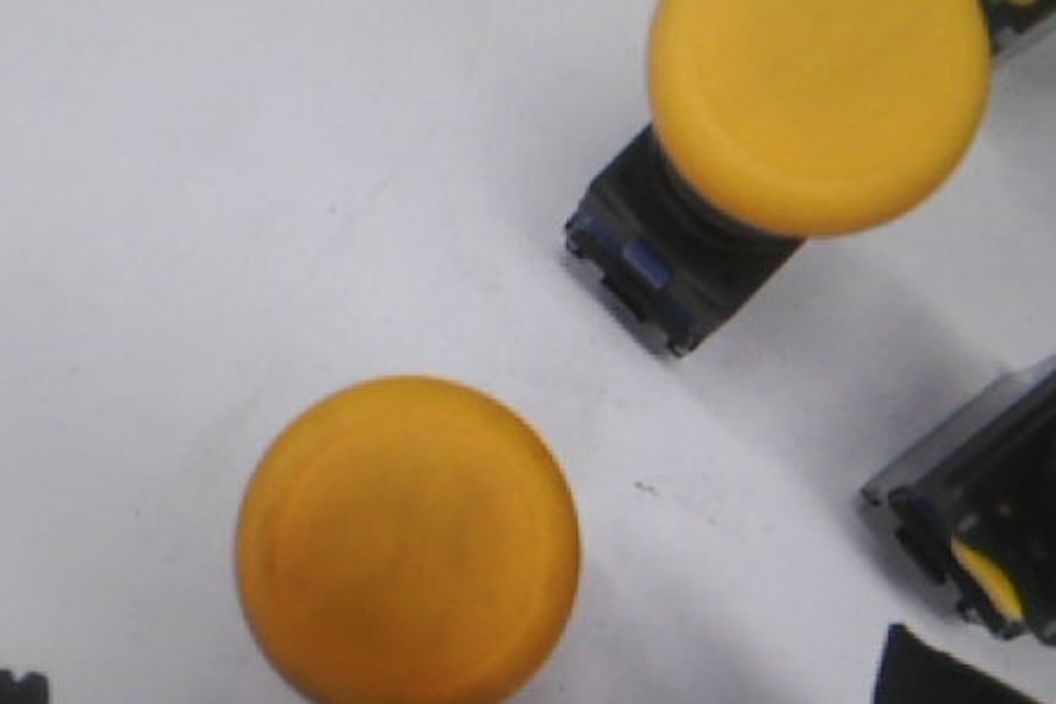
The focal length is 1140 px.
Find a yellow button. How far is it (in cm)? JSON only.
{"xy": [409, 523], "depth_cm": 12.3}
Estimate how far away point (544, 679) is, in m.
0.196
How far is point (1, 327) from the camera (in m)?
0.200
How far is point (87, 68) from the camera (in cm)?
20.4
